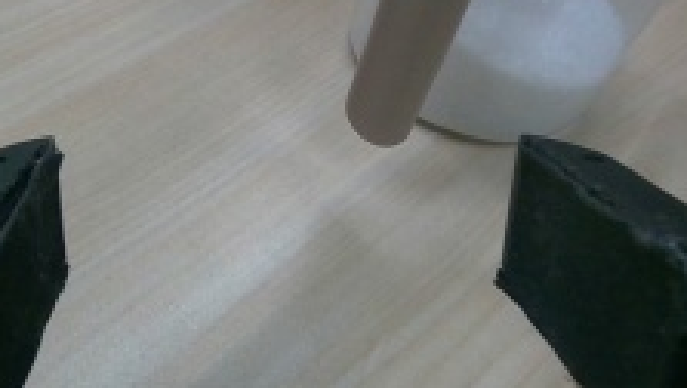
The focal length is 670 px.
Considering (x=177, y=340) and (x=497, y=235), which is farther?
(x=497, y=235)

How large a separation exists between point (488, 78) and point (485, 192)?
33mm

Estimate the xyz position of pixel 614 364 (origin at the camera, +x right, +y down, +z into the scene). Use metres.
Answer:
(0.031, 0.020, 0.087)

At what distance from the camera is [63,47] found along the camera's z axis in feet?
0.647

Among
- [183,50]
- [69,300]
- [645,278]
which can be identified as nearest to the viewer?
[645,278]

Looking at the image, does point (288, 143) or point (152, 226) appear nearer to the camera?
point (152, 226)

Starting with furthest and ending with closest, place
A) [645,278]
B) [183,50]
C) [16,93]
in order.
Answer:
1. [183,50]
2. [16,93]
3. [645,278]

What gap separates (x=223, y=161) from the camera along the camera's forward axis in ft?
0.607

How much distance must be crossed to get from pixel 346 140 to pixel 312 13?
0.187 ft

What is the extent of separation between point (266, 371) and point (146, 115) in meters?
0.082

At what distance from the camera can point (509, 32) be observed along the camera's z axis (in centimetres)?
17.3

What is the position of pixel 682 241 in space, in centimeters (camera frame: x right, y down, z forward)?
(3.5, 0.5, 7.7)

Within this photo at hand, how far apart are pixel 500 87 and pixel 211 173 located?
0.269 ft

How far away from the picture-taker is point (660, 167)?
0.217 m

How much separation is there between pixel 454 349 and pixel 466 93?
69 millimetres

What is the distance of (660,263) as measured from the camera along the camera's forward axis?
7.7cm

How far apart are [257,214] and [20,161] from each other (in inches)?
3.88

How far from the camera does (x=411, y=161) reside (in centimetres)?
19.9

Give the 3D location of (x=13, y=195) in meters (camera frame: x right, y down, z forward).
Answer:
(-0.040, 0.000, 0.076)

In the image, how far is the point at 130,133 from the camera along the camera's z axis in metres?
0.184

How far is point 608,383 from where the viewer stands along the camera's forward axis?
88 mm

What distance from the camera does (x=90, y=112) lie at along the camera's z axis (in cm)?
18.5
